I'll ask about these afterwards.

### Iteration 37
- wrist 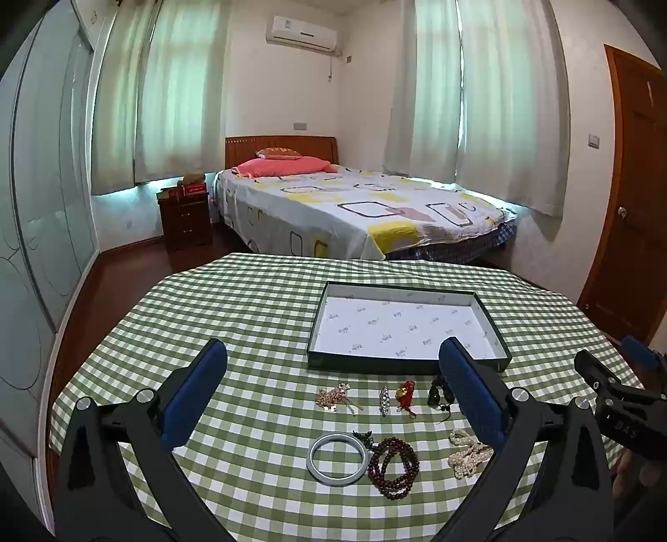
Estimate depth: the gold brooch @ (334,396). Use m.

0.31m

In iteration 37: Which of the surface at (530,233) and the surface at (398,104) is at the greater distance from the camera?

the surface at (398,104)


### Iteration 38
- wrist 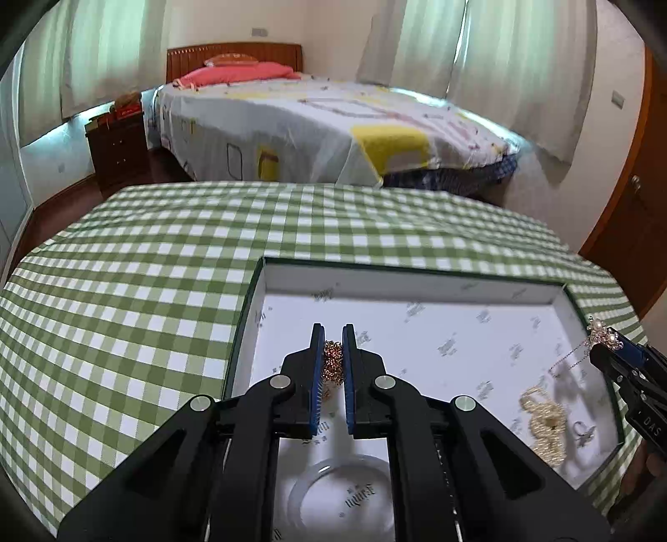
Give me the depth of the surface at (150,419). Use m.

0.11m

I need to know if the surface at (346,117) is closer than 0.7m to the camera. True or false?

true

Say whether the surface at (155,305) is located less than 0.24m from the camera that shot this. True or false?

true

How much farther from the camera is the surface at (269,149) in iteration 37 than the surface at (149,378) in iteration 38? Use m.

2.02m

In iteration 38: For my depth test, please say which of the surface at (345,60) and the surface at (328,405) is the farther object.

the surface at (345,60)

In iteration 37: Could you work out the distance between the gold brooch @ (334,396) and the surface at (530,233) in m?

1.82m

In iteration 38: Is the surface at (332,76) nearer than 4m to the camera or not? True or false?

true

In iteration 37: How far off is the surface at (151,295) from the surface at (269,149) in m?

2.04m

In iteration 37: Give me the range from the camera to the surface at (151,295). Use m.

0.49m

